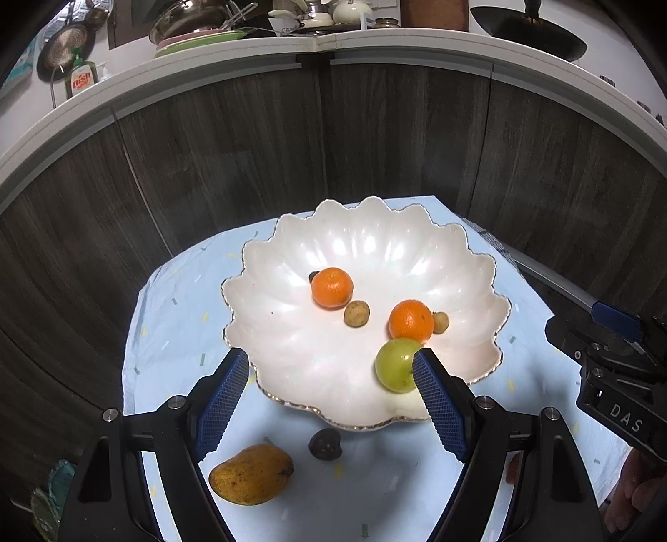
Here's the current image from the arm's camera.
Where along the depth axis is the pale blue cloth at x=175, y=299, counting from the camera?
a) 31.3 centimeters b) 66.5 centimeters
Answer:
a) 31.3 centimeters
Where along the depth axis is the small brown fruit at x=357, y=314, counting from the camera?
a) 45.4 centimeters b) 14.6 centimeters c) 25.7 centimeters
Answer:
c) 25.7 centimeters
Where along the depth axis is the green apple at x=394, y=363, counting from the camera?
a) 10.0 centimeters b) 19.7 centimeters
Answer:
b) 19.7 centimeters
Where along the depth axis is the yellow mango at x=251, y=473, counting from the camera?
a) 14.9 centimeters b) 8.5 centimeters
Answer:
a) 14.9 centimeters
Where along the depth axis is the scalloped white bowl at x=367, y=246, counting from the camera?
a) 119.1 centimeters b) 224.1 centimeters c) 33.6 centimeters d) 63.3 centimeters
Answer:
c) 33.6 centimeters
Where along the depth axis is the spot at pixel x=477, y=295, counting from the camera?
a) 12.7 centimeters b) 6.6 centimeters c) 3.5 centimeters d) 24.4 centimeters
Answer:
d) 24.4 centimeters
